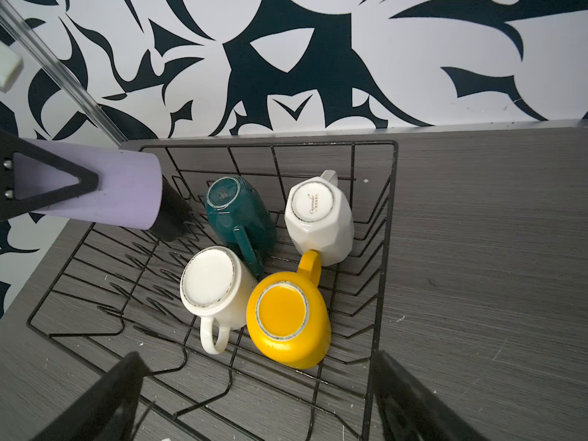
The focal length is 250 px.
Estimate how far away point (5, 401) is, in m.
0.440
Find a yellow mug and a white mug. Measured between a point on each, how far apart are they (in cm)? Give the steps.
Yellow mug: at (287, 311), depth ≈ 23.4 cm
White mug: at (218, 283), depth ≈ 29.2 cm
Offset in the image plane ≈ 7.5 cm
Depth offset = 29.2 - 23.4 = 5.8 cm
Straight-line distance = √(offset in the image plane² + depth offset²) = √(7.5² + 5.8²) = 9.5 cm
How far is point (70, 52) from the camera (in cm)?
60.0
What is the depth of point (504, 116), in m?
0.409
